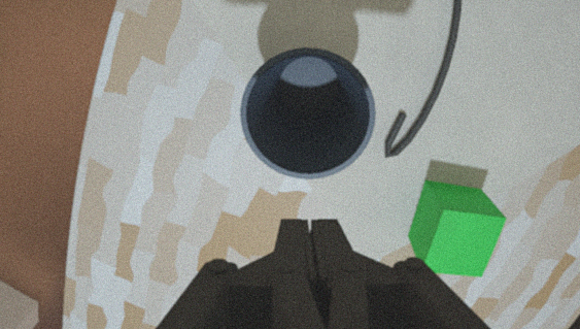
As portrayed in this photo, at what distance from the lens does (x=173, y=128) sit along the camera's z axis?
300mm

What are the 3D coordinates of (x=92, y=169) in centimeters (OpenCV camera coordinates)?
(-16.8, 0.6, 31.7)

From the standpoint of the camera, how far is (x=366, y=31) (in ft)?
0.876

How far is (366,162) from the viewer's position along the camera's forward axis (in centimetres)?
30.1

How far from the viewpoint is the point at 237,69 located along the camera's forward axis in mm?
281

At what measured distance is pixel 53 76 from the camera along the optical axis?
1062 millimetres

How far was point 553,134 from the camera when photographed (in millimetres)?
284

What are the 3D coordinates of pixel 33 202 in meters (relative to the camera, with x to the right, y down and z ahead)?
(-0.903, 0.144, 1.227)

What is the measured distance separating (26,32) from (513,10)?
1.272 m

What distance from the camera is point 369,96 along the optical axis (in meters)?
0.194

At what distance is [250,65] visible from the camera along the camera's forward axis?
280 millimetres
